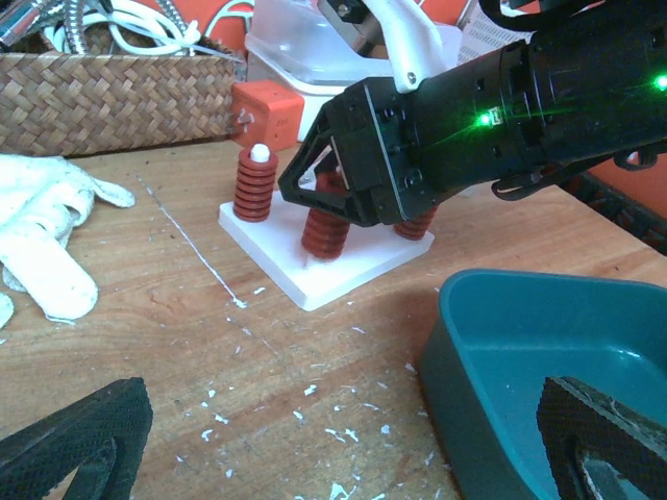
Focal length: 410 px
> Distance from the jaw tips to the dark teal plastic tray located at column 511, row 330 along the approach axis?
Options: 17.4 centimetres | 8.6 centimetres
17.4 centimetres
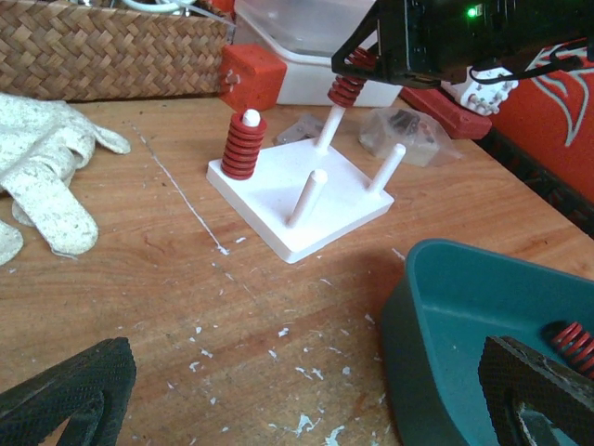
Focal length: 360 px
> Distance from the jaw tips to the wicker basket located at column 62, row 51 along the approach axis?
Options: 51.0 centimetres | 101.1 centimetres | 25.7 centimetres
25.7 centimetres
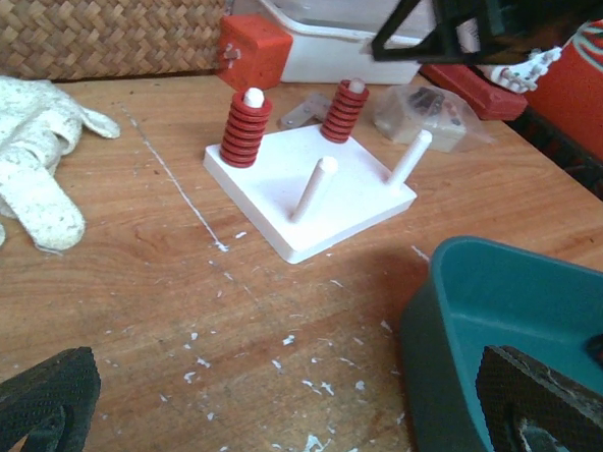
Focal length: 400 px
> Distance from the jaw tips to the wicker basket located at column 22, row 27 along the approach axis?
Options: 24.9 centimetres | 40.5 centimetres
24.9 centimetres
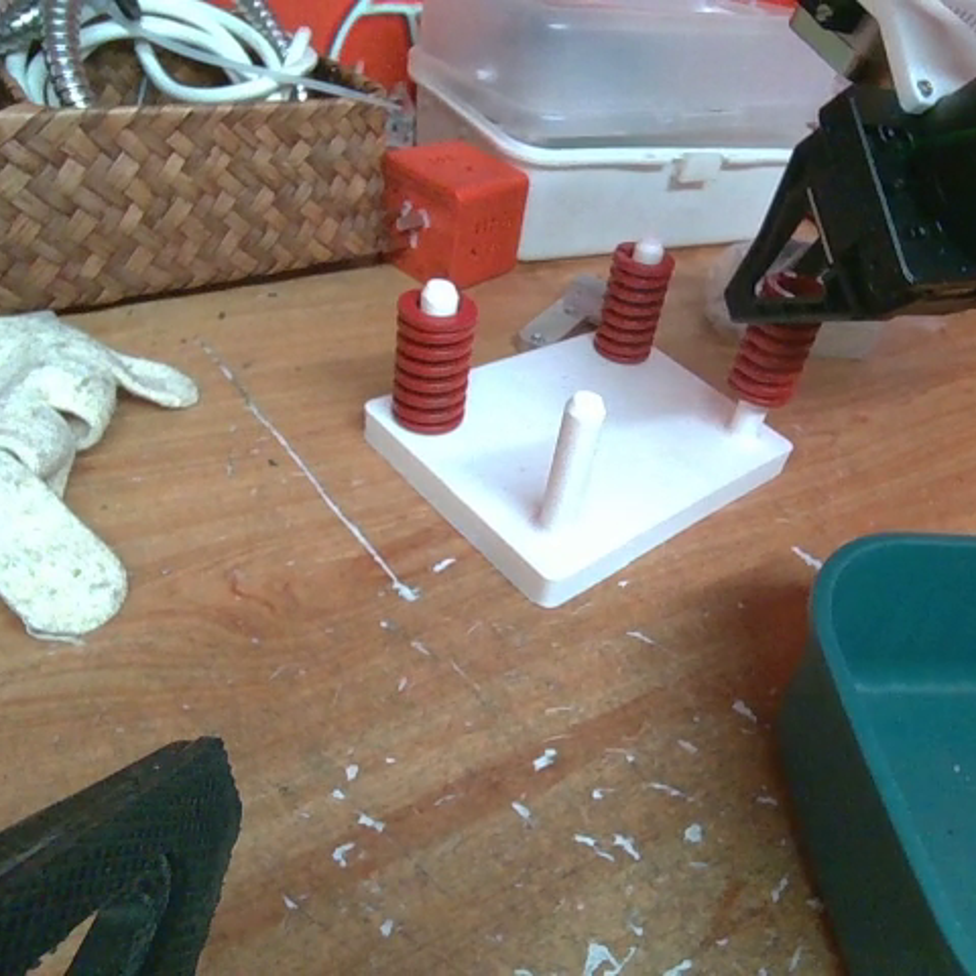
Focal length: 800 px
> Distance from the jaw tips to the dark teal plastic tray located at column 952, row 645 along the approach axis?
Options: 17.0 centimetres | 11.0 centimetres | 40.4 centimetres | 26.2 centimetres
17.0 centimetres
